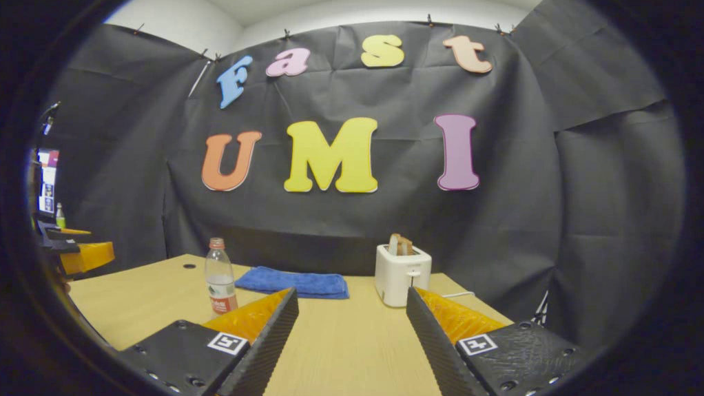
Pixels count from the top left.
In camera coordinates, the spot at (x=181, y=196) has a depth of 83.7 cm.
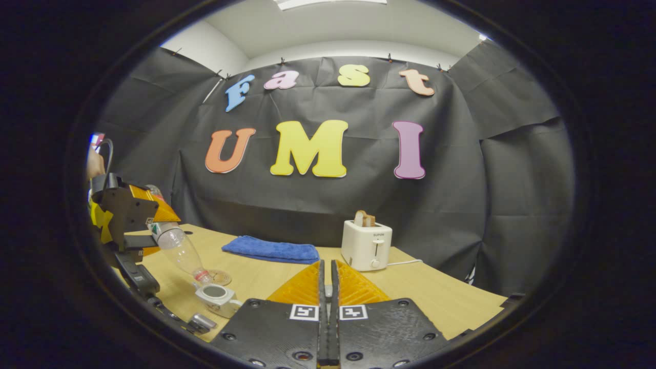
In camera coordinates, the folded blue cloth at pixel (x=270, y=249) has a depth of 55.0 cm.
